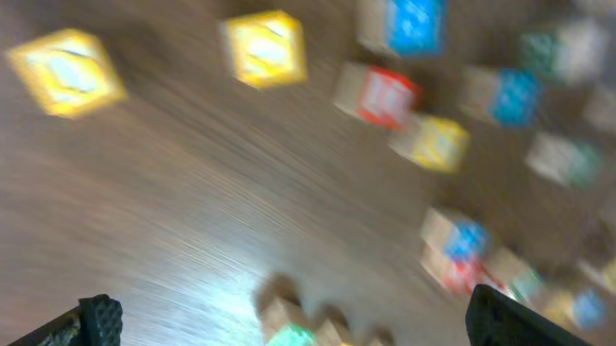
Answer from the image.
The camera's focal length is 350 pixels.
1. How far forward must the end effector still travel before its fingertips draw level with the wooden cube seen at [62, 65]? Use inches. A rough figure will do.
4 inches
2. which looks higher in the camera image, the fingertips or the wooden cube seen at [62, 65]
the wooden cube seen at [62, 65]
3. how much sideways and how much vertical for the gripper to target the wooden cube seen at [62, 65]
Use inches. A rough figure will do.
4 inches to the left and 2 inches up
